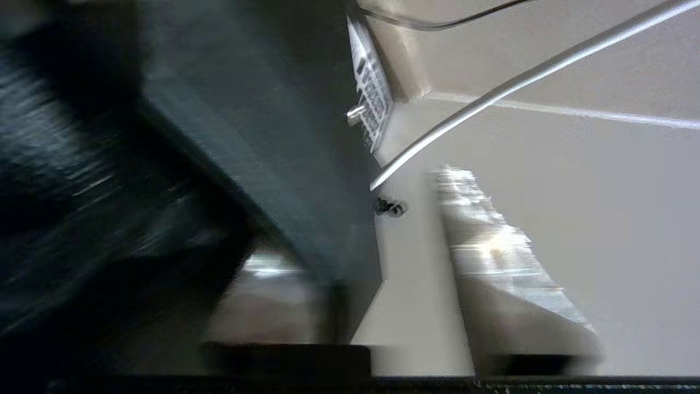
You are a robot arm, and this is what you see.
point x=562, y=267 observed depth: 34.7 cm
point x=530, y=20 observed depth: 29.9 cm
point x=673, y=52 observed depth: 28.4 cm
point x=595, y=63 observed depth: 32.8 cm
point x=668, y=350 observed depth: 30.5 cm
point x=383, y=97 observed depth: 43.9 cm
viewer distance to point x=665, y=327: 30.8 cm
